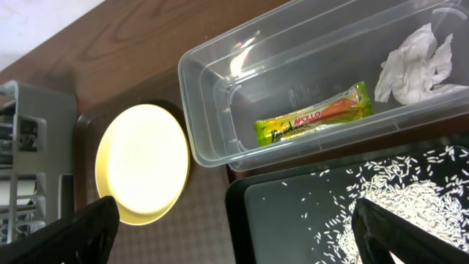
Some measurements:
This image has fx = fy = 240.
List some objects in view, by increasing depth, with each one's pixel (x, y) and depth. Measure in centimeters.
1. crumpled white tissue: [413, 72]; 24.5 cm
2. yellow snack wrapper: [354, 103]; 26.4 cm
3. black tray: [275, 218]; 29.6 cm
4. clear plastic container: [296, 55]; 31.5 cm
5. brown placemat: [196, 229]; 33.5 cm
6. yellow bowl: [143, 156]; 39.2 cm

